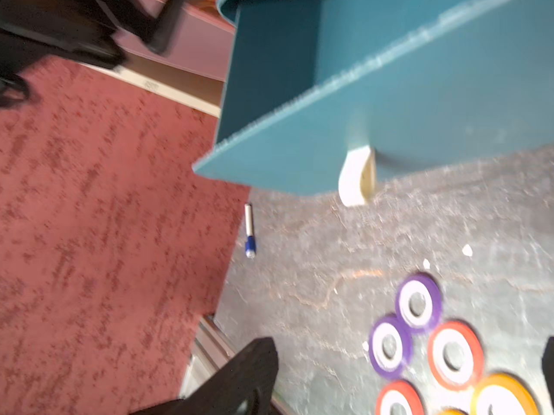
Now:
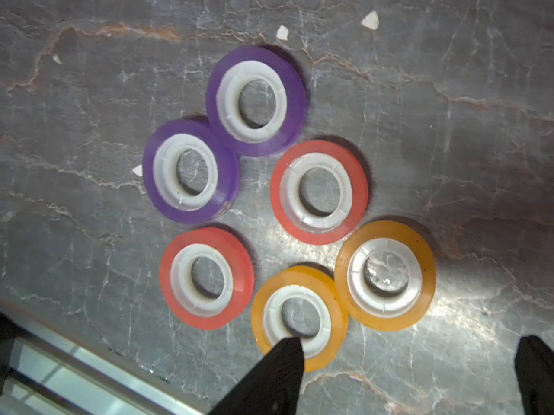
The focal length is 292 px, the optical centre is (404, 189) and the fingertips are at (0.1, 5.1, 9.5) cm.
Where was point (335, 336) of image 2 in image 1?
out of view
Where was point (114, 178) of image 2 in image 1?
[355, 352]
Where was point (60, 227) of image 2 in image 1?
[331, 382]
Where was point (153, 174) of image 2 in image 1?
[373, 349]
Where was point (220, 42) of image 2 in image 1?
[400, 273]
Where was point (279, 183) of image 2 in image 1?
[432, 351]
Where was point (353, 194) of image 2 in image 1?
[473, 356]
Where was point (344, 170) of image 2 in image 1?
[465, 341]
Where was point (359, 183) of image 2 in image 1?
[476, 348]
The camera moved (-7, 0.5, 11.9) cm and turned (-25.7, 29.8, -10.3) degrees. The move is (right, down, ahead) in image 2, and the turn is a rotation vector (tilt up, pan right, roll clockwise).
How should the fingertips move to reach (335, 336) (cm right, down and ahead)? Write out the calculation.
In image 1: out of view, so can't triangulate
Depth ≈ 16.0 cm
Right of the camera ≈ -3.8 cm
Down from the camera ≈ 7.6 cm
Offset = (right, down, depth) − fingertips = (-3.8, 7.6, 16.0) − (0.1, 5.1, 9.5) = (-3.9, 2.5, 6.5) cm
Would the fingertips close on that exact spot? no
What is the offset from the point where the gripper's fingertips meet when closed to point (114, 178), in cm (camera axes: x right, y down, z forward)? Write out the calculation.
In image 1: (355, 352)
Lens distortion: small
With the camera's turn undone = (355, 352) rotated by (25.7, -29.8, 10.3) degrees = (163, 199)
Shift in x = 163 − 114 = 49 px
Pixels from centre = 163 − 404 = -241 px
Depth = (focal length × move right − pixels from centre × move ahead) / shift = (292 × (-7) − (-241) × 11.9) / 49 = (-2044 − (-2867.9)) / 49 = 823.9 / 49 = 16.8 cm
Right of the camera = (x − centre x) × depth / focal length = (114 − 404) × 16.8 / 292 = -16.7 cm
Down from the camera = (y − centre y) × depth / focal length = (178 − 189) × 16.8 / 292 = -0.6 cm
Offset = (right, down, depth) − fingertips = (-16.7, -0.6, 16.8) − (0.1, 5.1, 9.5) = (-16.8, -5.7, 7.3) cm
Would the fingertips close on that exact spot? no
